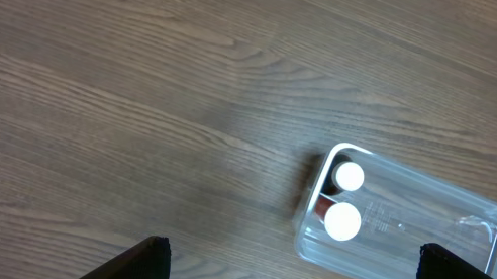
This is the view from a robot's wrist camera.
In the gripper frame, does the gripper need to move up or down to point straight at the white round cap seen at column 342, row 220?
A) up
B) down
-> B) down
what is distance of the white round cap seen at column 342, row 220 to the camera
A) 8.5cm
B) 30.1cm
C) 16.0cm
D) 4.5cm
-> B) 30.1cm
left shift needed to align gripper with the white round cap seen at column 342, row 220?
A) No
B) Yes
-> A) No
